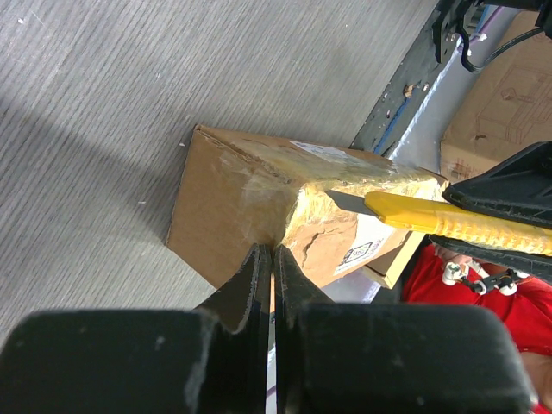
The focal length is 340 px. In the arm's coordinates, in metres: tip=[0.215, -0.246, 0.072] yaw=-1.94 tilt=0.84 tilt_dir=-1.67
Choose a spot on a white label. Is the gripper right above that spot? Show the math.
White label: pixel (373, 233)
Where the gripper would land: (196, 201)
Error right in the picture: about 0.091 m
Error up in the picture: about -0.046 m
Picture right, in the arm's axes = (cos(yaw), sin(yaw)) = (cos(-1.94), sin(-1.94)) = (-0.361, -0.933)
Picture up, in the arm's axes = (-sin(yaw), cos(yaw)) = (0.933, -0.361)
Move = error right * picture right + error up * picture up = 0.091 * (-0.361, -0.933) + (-0.046) * (0.933, -0.361) = (-0.076, -0.068) m
New position = tip + move = (0.215, -0.246) + (-0.076, -0.068) = (0.139, -0.314) m
Distance to move = sqrt((-0.076)^2 + (-0.068)^2) = 0.102 m
Lined up (within 0.02 m)? 0.102 >= 0.02, so no
